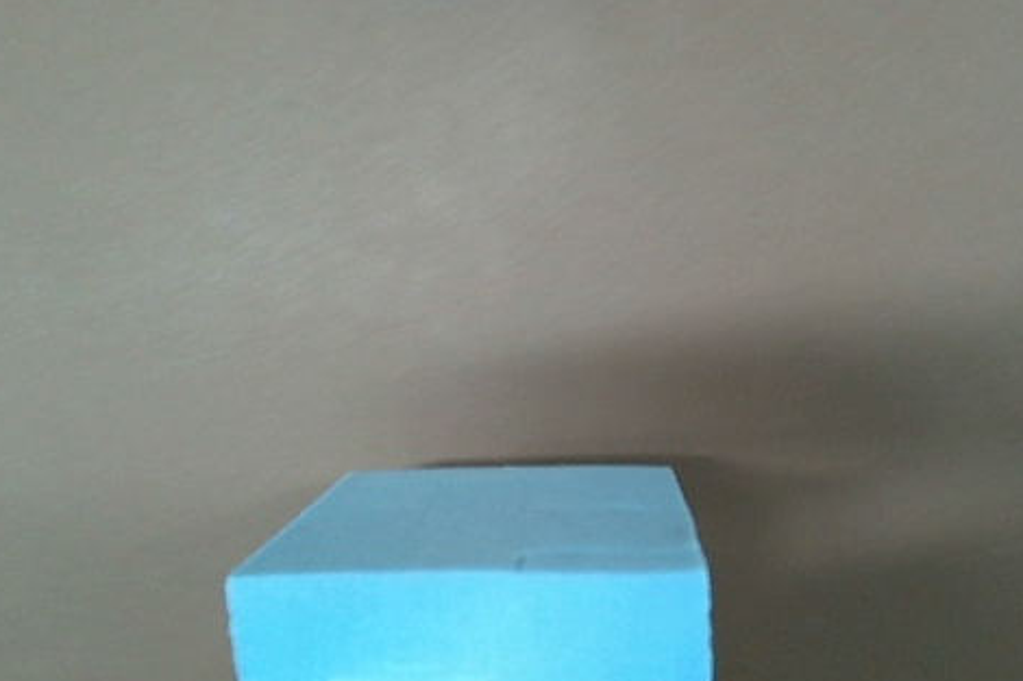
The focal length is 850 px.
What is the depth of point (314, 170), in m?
0.17
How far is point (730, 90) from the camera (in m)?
0.17
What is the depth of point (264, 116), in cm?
17.2
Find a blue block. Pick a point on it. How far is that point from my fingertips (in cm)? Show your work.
Where the fingertips would meet: at (511, 675), depth: about 16.4 cm
Blue block: at (466, 642), depth: about 10.6 cm
Ahead = object depth - fingertip depth = 10.6 - 16.4 = -5.8 cm
Right of the fingertips: about -0.2 cm
Down from the fingertips: about -2.5 cm
Total distance = sqrt(ahead^2 + right^2 + down^2) = sqrt((-5.8)^2 + (-0.2)^2 + (-2.5)^2) = 6.3 cm
